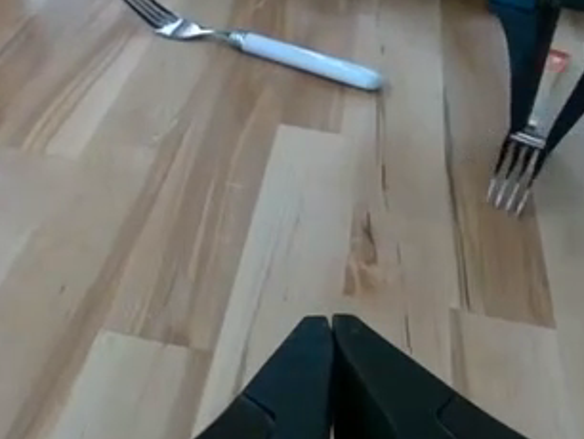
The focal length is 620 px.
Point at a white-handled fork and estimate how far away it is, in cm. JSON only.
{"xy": [170, 25], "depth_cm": 38.2}
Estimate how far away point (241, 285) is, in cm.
25.0
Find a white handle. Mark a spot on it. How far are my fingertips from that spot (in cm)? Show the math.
Where the fingertips would meet: pixel (336, 346), depth: about 11.0 cm
White handle: pixel (289, 54), depth: about 36.0 cm
Ahead = object depth - fingertip depth = 36.0 - 11.0 = 25.0 cm
Right of the fingertips: about -0.4 cm
Down from the fingertips: about -12.6 cm
Distance = sqrt(ahead^2 + right^2 + down^2) = sqrt(25.0^2 + (-0.4)^2 + (-12.6)^2) = 28.0 cm
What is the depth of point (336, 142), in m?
0.32
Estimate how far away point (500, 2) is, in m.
0.29
